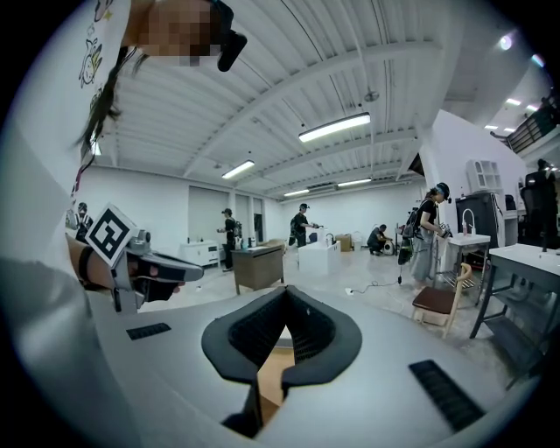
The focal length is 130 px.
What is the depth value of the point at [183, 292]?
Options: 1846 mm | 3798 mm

1846 mm

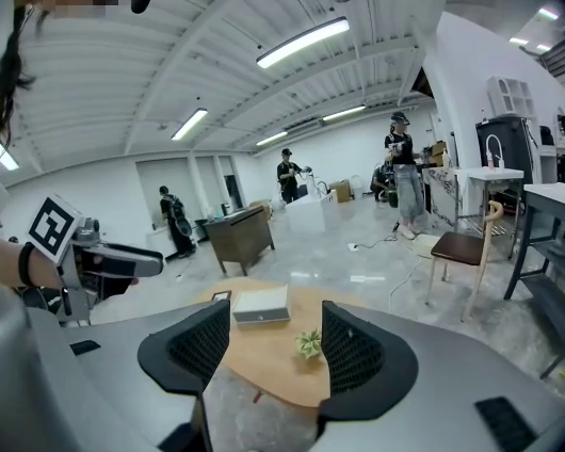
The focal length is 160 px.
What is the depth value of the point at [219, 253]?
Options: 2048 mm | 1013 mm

2048 mm

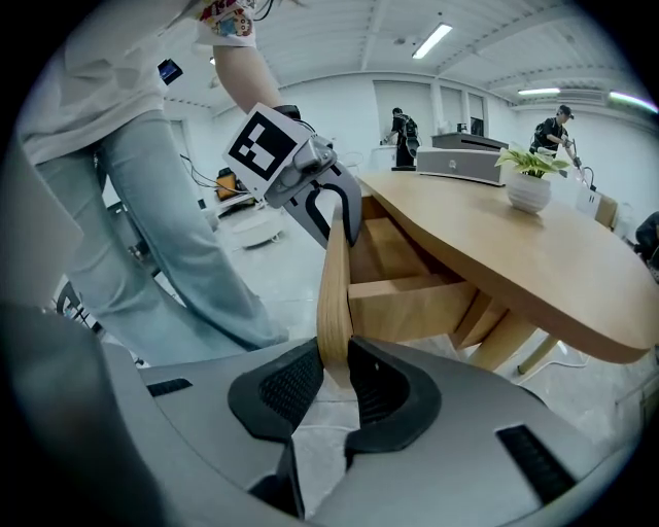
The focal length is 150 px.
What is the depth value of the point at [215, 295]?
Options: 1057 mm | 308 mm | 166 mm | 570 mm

308 mm

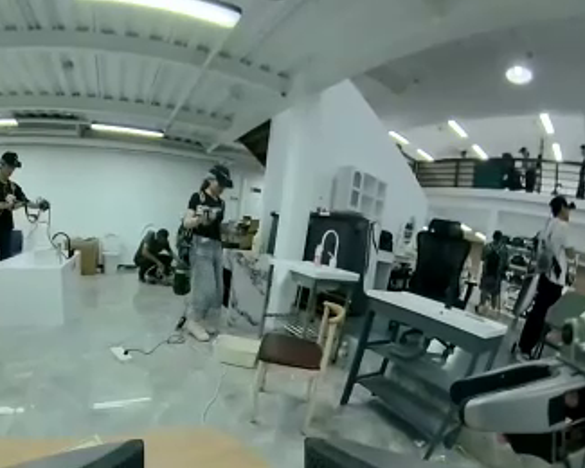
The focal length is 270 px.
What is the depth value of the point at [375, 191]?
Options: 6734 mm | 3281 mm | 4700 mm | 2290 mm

4700 mm

